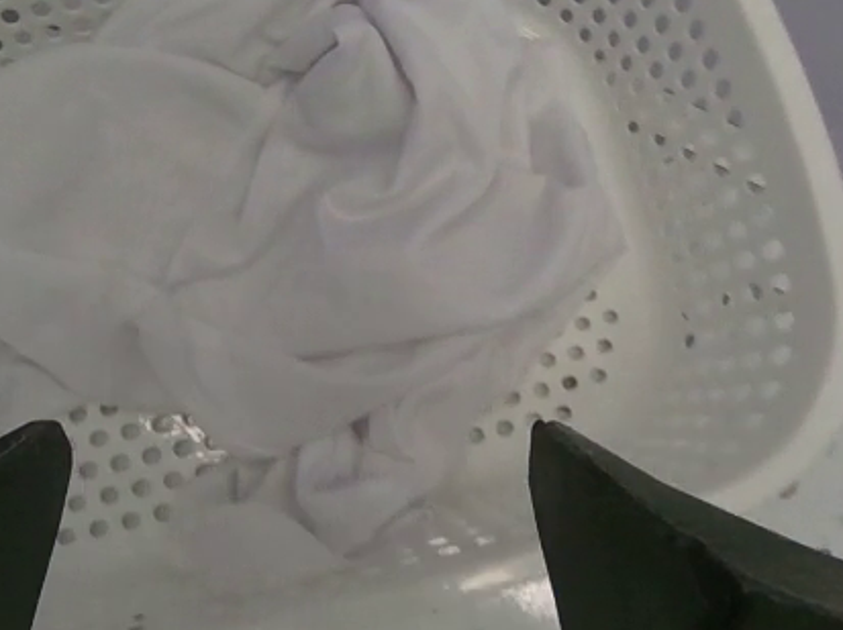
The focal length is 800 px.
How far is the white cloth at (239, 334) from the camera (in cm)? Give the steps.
Real size ≈ 20.4 cm
Edges: (75, 46), (361, 547)
Size in pixels = sqrt((361 - 75)^2 + (547 - 46)^2) = 577 px
Distance from the camera = focal length * real size / size in pixels = 800 * 20.4 / 577 = 28.3 cm
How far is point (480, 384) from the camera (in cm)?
28.6
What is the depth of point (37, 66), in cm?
29.0
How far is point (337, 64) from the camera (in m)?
0.27
